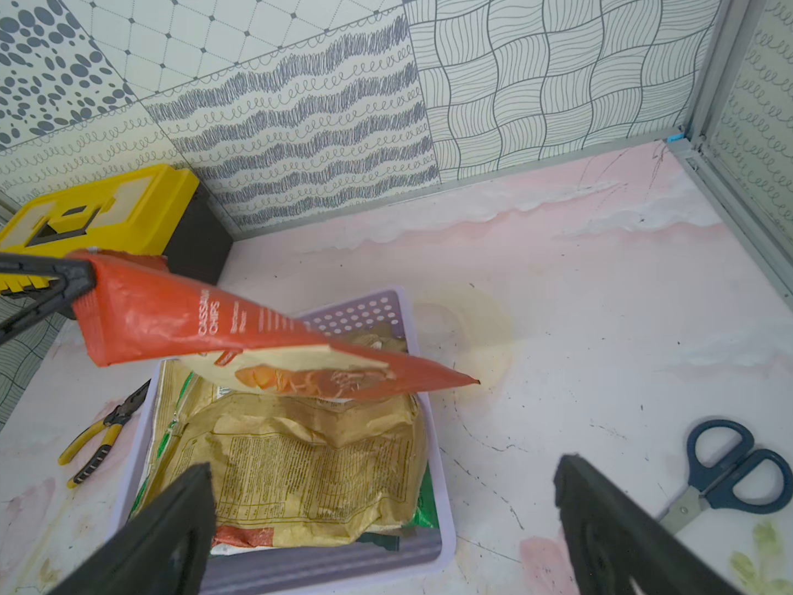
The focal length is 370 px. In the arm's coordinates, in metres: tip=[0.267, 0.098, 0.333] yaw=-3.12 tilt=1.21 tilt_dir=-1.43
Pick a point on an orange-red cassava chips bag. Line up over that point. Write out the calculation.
Orange-red cassava chips bag: at (151, 314)
Where the gripper would land: (490, 583)
Offset right in the image ≈ -0.156 m
Offset up in the image ≈ 0.100 m
Image right, in the arm's axes = (cos(yaw), sin(yaw)) = (cos(-3.12), sin(-3.12)) = (-1.000, -0.022)
Image up, in the arm's axes = (-sin(yaw), cos(yaw)) = (0.022, -1.000)
Move = offset right * image right + offset up * image up = -0.156 * (-1.000, -0.022) + 0.100 * (0.022, -1.000) = (0.158, -0.097) m
New position = tip + move = (0.267, 0.098) + (0.158, -0.097) = (0.425, 0.001) m
Distance to move = sqrt(0.158^2 + (-0.097)^2) = 0.185 m
Lined up before the move (within 0.02 m)? 0.185 >= 0.02, so no
